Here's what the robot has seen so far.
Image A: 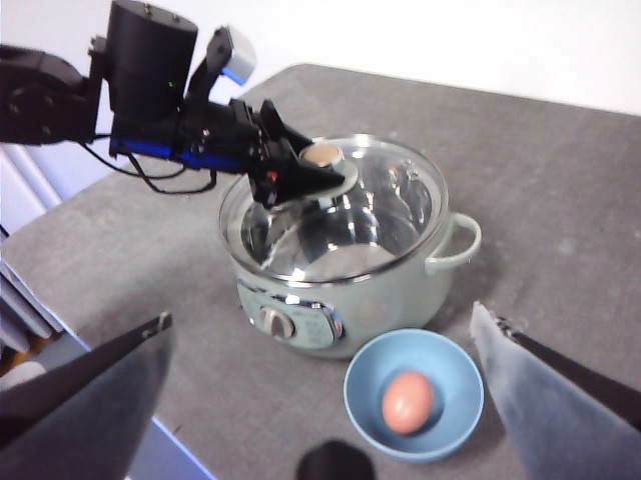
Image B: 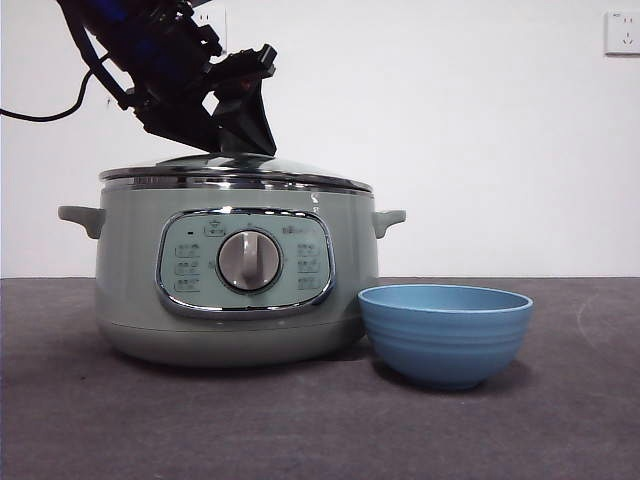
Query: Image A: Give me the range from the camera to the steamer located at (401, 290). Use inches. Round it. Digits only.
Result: 16
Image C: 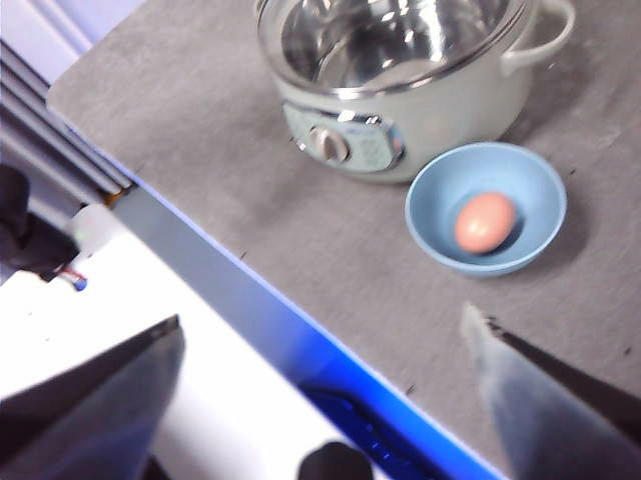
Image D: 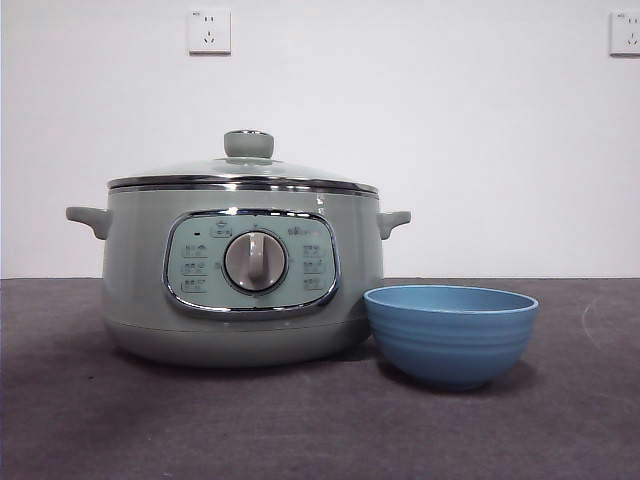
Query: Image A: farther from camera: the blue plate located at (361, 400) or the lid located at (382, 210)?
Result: lid
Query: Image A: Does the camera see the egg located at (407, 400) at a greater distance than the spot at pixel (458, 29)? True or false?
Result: False
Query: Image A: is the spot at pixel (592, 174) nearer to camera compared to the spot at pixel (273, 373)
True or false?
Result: False
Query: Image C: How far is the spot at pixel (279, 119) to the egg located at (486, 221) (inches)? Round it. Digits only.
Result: 12
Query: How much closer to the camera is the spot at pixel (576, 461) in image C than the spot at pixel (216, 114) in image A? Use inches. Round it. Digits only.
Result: 12
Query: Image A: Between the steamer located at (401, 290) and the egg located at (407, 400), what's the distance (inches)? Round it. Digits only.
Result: 4
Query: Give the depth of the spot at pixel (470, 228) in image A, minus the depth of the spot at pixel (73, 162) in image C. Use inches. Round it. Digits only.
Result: -42
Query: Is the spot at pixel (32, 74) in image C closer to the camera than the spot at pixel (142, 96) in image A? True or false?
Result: False
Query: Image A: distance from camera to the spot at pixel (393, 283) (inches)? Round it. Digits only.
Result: 16
